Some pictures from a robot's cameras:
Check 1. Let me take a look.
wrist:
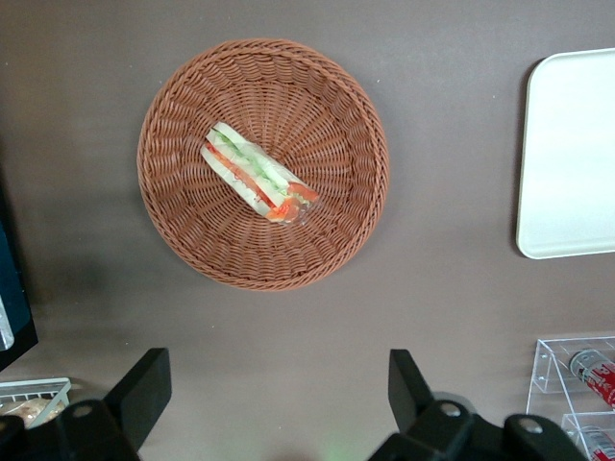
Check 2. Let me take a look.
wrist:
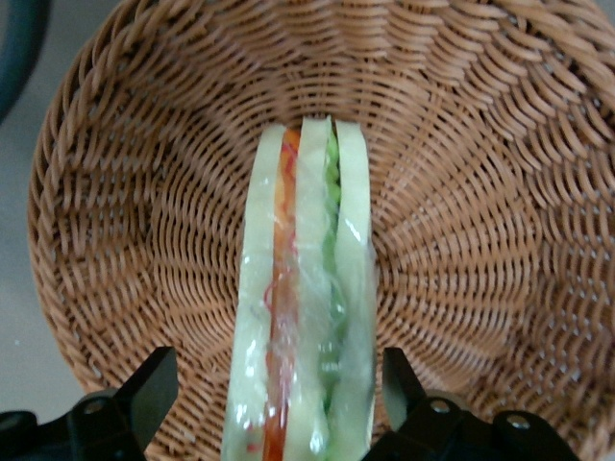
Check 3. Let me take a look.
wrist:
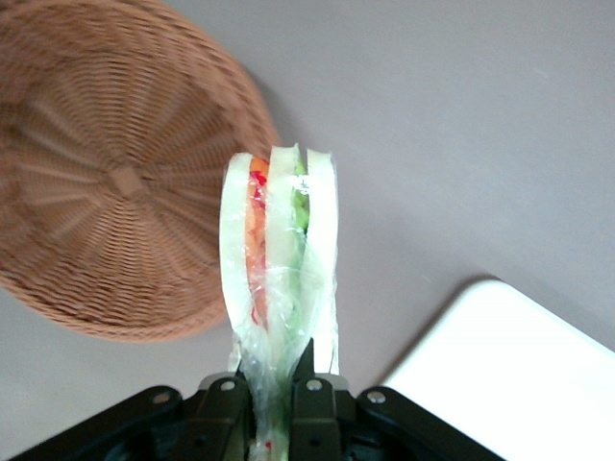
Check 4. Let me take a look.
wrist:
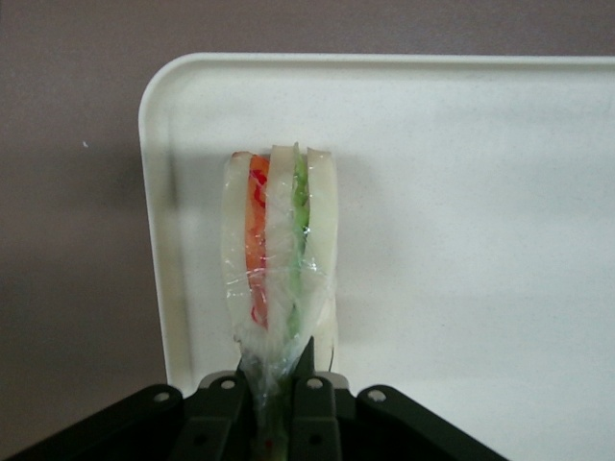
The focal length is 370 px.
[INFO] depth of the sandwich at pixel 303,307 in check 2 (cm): 12.9
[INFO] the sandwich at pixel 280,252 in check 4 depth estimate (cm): 14.4
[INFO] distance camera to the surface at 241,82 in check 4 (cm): 18.4
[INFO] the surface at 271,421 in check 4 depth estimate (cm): 12.2
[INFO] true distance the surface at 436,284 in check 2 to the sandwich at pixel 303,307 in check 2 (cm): 10.0
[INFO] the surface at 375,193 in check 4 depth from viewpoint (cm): 19.8
